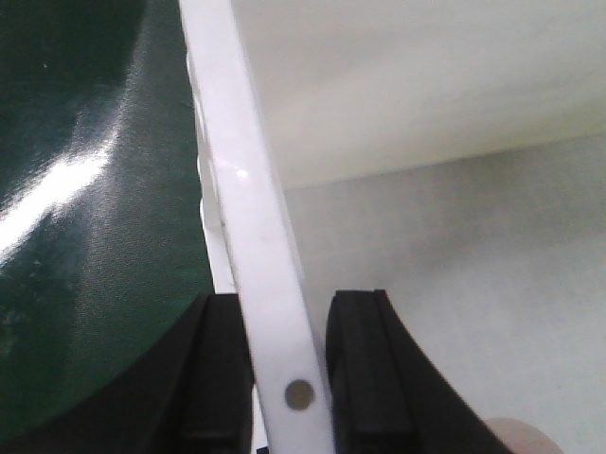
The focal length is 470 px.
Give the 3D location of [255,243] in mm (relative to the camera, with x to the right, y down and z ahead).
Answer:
(-8, 8, 102)

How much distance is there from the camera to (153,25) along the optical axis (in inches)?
15.34

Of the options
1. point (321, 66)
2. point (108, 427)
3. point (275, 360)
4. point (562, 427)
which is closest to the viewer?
point (108, 427)

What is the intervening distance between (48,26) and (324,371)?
388 mm

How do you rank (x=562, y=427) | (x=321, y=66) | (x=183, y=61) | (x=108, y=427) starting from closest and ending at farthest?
(x=108, y=427) → (x=321, y=66) → (x=562, y=427) → (x=183, y=61)

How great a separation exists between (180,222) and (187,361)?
0.26m

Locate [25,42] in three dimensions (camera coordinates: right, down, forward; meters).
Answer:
(-0.209, -0.130, 0.368)

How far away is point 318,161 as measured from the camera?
30.4 cm

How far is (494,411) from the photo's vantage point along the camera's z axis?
319 mm

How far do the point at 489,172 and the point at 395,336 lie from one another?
0.32 m

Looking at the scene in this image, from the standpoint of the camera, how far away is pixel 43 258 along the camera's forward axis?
1.033ft

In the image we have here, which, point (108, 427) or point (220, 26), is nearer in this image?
point (108, 427)

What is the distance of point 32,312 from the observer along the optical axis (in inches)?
11.93

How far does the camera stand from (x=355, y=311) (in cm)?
10.0

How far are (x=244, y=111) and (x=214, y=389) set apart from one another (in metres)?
0.06

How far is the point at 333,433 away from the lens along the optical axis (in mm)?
89

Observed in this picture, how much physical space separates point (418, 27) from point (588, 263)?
27.5 centimetres

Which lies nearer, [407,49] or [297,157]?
[407,49]

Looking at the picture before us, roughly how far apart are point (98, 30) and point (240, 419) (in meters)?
0.38

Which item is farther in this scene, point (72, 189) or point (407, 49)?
point (72, 189)

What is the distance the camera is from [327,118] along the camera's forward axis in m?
0.25

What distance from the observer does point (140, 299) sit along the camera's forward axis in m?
0.32

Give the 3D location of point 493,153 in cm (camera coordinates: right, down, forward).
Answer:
(16.5, -4.5, 38.7)
